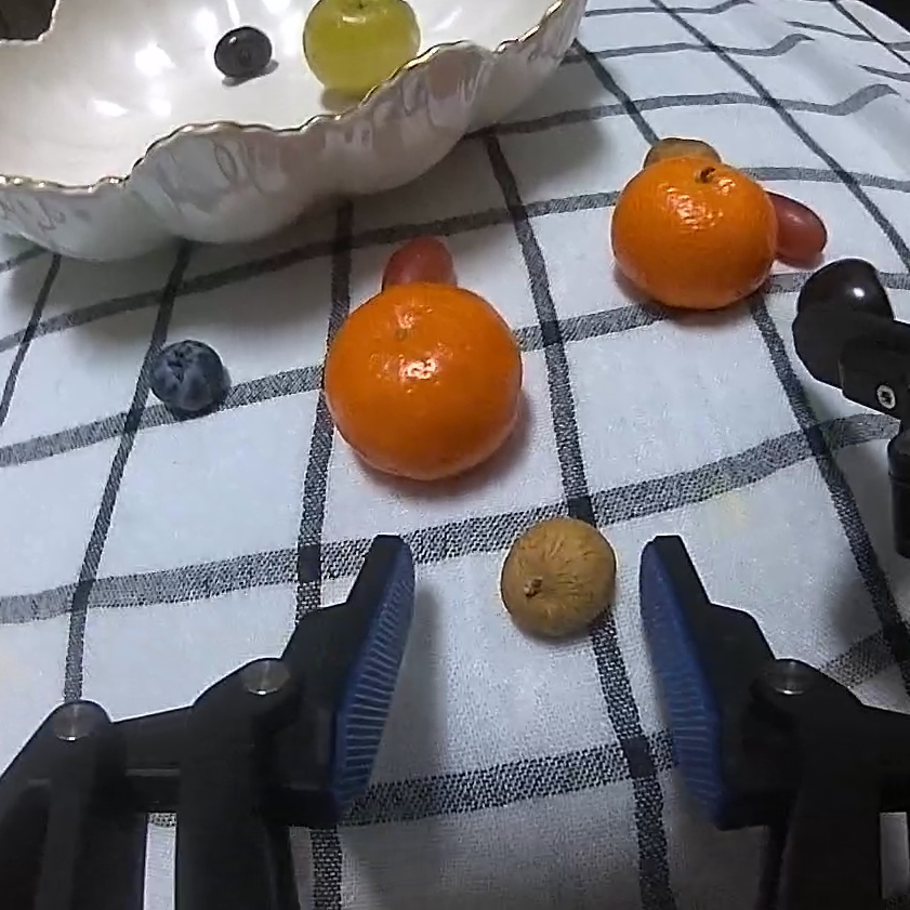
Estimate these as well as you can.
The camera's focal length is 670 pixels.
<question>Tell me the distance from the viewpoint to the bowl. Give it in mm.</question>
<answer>approx. 142 mm</answer>
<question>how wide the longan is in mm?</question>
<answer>approx. 22 mm</answer>
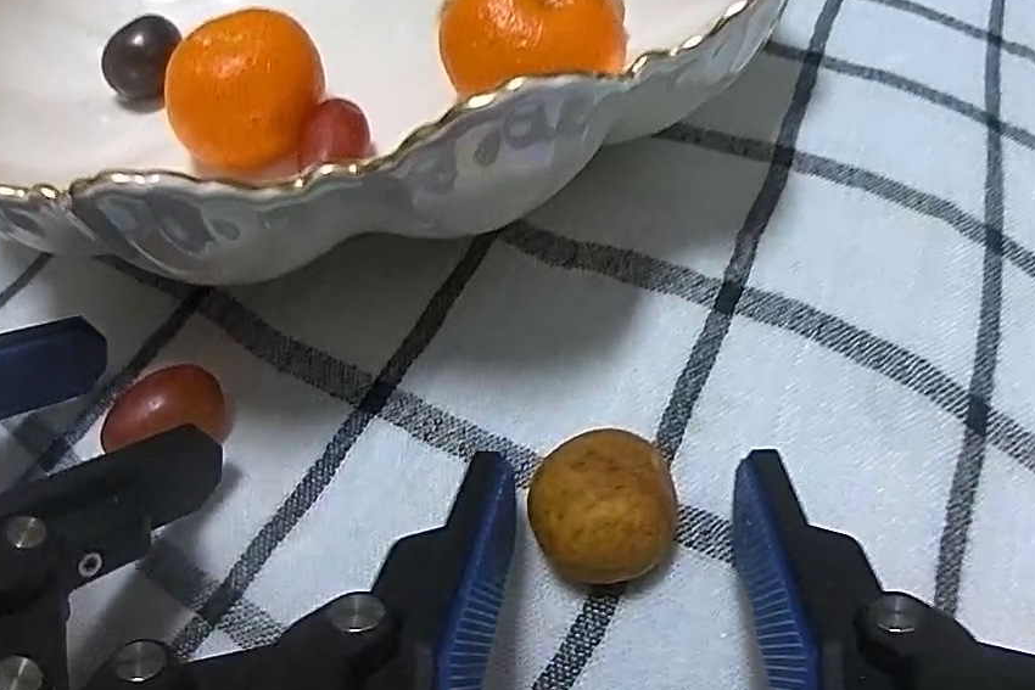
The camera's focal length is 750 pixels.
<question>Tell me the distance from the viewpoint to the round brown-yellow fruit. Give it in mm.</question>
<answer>approx. 114 mm</answer>
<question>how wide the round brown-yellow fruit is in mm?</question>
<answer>approx. 25 mm</answer>
